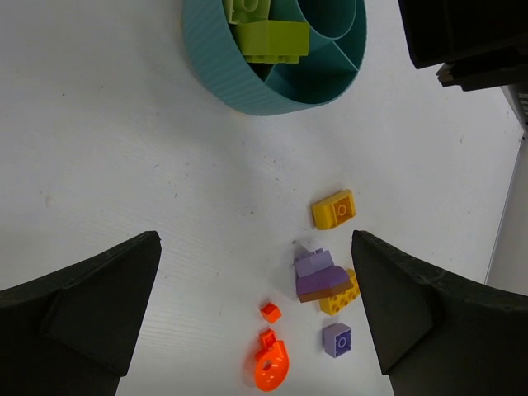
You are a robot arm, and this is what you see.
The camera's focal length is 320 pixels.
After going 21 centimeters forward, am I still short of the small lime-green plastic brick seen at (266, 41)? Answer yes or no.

No.

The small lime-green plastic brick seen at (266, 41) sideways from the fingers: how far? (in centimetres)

0.7 right

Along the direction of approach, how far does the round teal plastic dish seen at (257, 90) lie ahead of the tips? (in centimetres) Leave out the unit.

13.5

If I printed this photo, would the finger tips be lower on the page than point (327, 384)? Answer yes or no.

No.

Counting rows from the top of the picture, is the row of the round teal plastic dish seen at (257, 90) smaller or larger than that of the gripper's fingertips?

Smaller.

